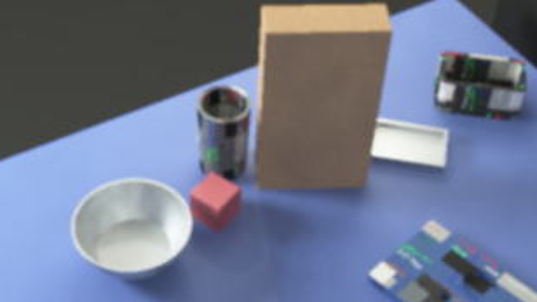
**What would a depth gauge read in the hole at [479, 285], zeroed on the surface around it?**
About 6 millimeters

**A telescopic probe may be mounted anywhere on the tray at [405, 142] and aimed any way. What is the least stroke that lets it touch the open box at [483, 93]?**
About 36 millimeters

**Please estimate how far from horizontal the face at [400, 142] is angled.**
About 0°

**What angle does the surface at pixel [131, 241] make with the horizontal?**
About 0°

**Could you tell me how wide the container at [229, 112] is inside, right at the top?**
About 43 millimeters

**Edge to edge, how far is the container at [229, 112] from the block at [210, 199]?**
About 18 millimeters

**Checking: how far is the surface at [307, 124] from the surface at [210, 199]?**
About 113 millimeters

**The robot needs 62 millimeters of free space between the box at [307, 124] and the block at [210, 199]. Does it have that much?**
No

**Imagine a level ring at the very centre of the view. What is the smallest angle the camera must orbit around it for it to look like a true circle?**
About 44°

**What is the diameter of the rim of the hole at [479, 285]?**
About 30 millimeters

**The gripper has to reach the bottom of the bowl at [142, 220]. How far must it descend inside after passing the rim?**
About 34 millimeters

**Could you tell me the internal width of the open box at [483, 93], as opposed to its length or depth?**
About 42 millimeters

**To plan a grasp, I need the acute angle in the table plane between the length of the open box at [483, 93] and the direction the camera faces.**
About 85°

